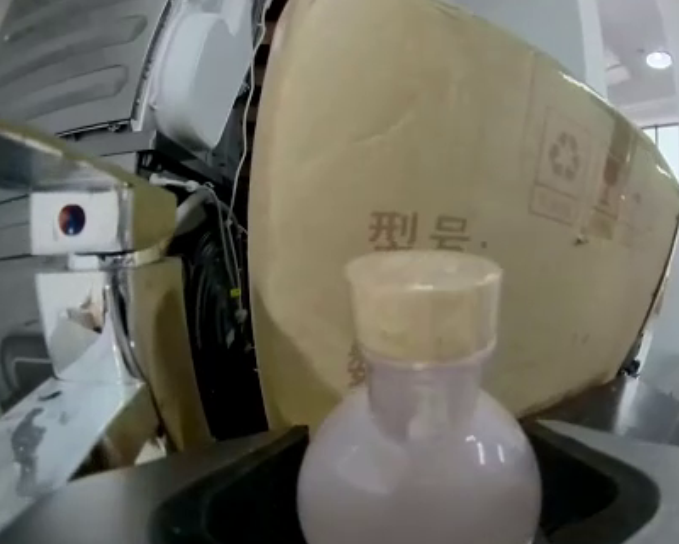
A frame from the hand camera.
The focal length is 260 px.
### I want to know how far point (583, 439) is from the camera. Use cm. Round it. Use a full sentence.
The range from the camera to point (583, 439) is 5cm.

### What depth would a depth sensor at the camera report for the bottle at (416, 478), in cm? Round it. Use a full sentence.
The bottle at (416, 478) has a depth from the camera of 5cm.

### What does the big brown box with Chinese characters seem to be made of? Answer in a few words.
Brown cardboard.

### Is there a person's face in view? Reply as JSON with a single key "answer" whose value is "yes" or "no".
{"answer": "no"}

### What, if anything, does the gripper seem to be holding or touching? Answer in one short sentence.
It seems to be holding a round-bodied bottle with a stopper, between its dark jaws.

